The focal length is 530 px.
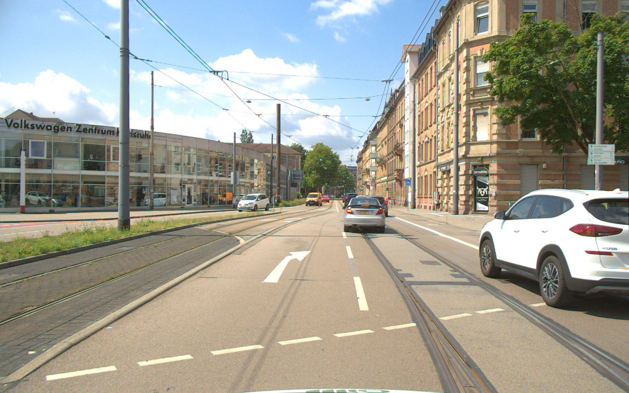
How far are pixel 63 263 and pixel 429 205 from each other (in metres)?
43.0

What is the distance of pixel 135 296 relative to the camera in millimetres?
8055

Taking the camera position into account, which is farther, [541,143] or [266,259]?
[541,143]

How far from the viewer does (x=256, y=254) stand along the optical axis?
45.3ft

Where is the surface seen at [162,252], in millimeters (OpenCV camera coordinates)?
(-4144, 1505, 13986)

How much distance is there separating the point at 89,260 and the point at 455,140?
2918cm

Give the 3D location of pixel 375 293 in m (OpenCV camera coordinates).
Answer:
(0.90, 1.55, 8.56)

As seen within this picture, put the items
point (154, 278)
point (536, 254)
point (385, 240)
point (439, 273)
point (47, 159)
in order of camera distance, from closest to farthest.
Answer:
point (536, 254)
point (154, 278)
point (439, 273)
point (385, 240)
point (47, 159)

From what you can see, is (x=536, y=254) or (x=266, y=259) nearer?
(x=536, y=254)

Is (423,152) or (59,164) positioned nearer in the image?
(59,164)

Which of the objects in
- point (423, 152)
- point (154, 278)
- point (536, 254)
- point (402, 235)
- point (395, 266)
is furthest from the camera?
point (423, 152)

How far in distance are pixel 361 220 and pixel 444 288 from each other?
469 inches

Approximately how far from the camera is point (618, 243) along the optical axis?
6.57 metres

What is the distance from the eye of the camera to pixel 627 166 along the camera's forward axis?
118 feet

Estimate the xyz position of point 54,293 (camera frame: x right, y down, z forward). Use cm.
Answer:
(-409, 148, 817)

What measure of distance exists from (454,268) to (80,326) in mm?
7834

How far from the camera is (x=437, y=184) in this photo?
157 ft

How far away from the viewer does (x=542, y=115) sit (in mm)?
28478

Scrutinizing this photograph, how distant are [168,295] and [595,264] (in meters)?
5.96

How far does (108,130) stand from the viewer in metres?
47.6

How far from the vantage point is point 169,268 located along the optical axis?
36.1 ft

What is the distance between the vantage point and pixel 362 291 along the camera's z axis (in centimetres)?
872

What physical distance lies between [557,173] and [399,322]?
32658 mm
